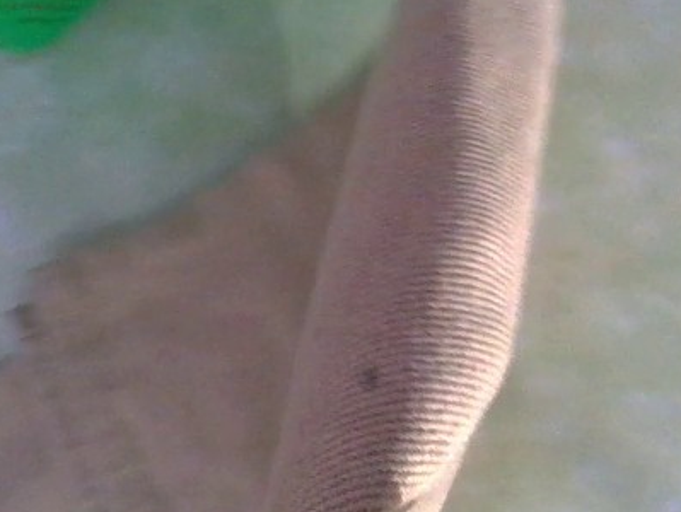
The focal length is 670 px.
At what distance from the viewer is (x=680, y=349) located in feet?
0.741

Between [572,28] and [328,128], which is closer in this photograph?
[572,28]

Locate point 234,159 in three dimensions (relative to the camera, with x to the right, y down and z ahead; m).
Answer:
(-0.044, -0.039, 0.274)

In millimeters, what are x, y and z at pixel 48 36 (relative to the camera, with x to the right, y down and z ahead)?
(-128, -96, 289)

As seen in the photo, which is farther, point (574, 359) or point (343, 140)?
point (343, 140)

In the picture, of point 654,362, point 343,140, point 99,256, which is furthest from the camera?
point 99,256

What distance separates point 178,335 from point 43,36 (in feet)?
0.465

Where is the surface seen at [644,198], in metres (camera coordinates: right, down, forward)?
(0.101, -0.019, 0.232)

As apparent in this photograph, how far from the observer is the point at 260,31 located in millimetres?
273

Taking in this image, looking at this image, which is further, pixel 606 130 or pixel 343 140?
pixel 343 140

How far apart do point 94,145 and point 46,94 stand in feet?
0.119

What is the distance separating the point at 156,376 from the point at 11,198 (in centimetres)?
11.2

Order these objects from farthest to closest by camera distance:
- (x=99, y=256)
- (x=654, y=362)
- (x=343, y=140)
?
(x=99, y=256) → (x=343, y=140) → (x=654, y=362)

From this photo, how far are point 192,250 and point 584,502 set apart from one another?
17.8 centimetres

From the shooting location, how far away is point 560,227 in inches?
9.38

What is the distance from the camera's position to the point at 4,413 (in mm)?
301

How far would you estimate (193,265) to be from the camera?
10.88 inches

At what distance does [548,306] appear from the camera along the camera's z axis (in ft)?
0.780

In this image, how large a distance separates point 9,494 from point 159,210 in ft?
0.511

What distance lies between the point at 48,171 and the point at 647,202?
0.810 ft

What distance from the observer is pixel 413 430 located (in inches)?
3.24

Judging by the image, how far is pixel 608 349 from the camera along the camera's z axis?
0.760 ft

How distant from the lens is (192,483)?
0.890ft
